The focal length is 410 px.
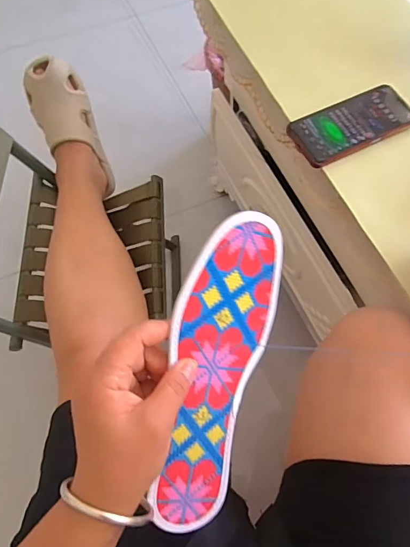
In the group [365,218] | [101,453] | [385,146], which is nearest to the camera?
[101,453]

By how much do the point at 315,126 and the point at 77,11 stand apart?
1349 mm

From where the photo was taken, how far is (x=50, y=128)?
785mm

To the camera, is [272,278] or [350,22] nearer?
[272,278]

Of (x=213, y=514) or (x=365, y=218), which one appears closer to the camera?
(x=213, y=514)

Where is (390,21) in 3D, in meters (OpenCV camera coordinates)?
(0.280, -0.376, 0.620)

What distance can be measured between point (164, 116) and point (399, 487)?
44.31 inches

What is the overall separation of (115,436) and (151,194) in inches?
23.12

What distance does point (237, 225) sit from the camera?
30.4cm

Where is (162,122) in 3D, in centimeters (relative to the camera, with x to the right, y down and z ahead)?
(-11.7, -42.8, 122.0)

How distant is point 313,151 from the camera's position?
0.515 m

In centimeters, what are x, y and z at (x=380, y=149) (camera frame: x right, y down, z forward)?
(22.9, -16.1, 52.6)

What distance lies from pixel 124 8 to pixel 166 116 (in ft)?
1.853

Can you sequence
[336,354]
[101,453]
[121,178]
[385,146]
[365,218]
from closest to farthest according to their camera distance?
[101,453]
[336,354]
[365,218]
[385,146]
[121,178]

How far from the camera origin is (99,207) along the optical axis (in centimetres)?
76.5

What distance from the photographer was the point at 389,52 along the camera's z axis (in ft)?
1.951

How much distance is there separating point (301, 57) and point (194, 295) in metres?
0.444

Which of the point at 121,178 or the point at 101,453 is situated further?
the point at 121,178

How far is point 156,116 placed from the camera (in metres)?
1.228

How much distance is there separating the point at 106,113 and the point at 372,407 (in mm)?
1117

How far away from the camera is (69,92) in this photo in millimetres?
772

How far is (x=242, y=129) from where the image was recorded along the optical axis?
2.586ft

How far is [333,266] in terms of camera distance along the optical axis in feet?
2.155
